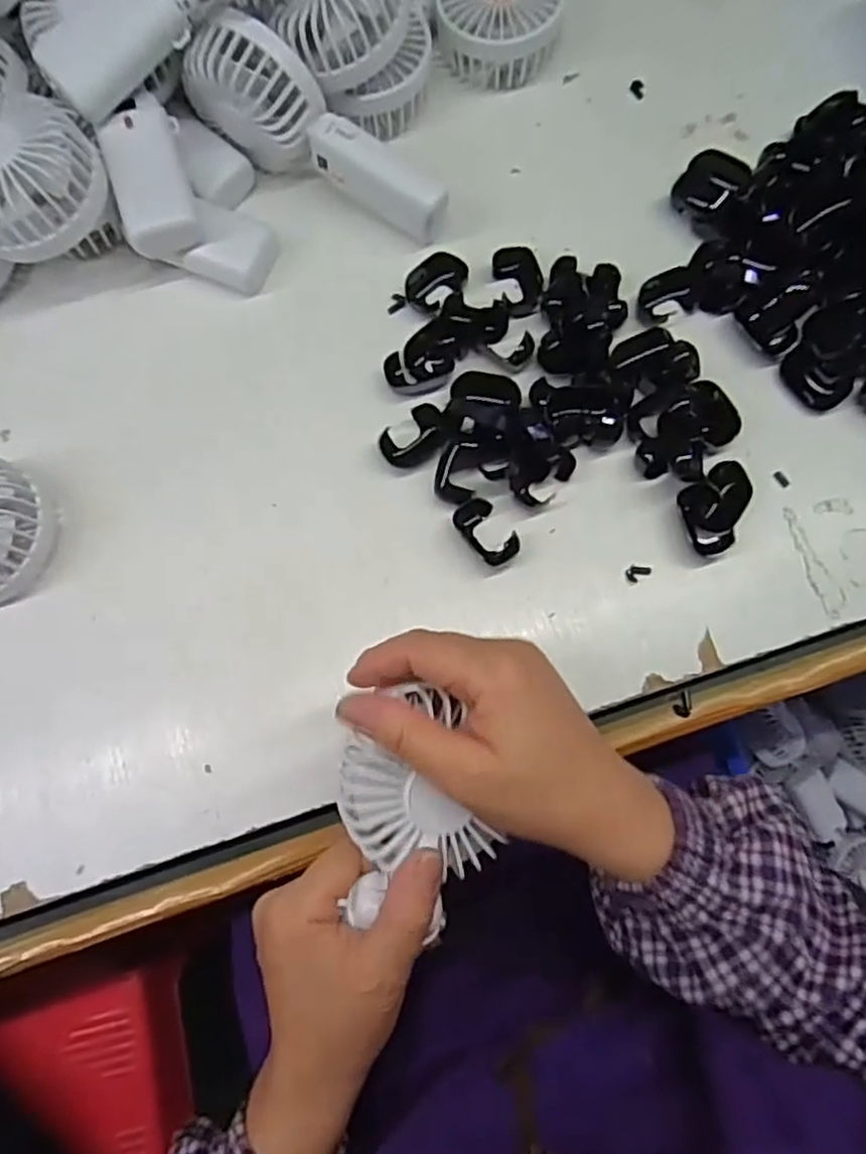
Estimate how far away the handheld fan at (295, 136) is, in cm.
44.0
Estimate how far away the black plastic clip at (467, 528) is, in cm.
40.8
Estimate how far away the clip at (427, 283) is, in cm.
44.8
